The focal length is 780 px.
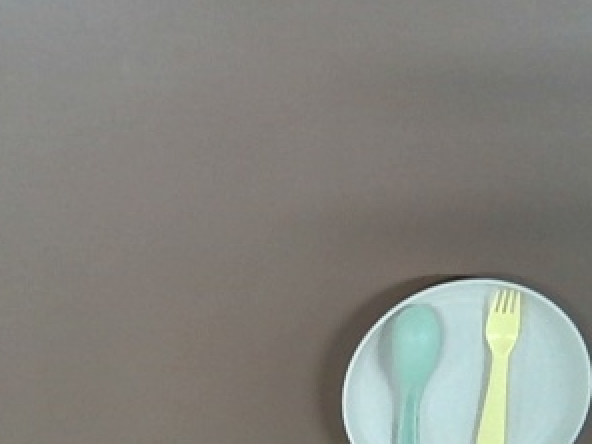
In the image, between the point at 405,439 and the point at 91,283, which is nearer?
the point at 91,283

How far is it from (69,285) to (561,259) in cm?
38.5

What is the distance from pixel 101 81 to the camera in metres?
0.556

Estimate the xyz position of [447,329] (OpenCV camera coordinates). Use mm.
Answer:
(120, 85, 622)

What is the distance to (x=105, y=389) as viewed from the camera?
62.1cm

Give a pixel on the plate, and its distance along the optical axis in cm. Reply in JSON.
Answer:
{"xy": [545, 393], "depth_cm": 64.0}

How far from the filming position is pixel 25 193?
0.574m

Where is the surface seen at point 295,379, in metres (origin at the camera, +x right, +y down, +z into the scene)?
(-0.001, 0.127, 0.630)

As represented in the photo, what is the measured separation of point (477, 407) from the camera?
642mm

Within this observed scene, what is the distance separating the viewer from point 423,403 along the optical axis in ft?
2.092

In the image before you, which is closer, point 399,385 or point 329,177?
point 329,177

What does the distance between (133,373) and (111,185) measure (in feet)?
0.509

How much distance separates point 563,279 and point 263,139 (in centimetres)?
26.3

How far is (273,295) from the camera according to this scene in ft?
1.998

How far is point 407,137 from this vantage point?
58.3 cm

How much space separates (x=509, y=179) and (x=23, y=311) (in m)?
0.389

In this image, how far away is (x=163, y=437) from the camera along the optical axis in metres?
0.636
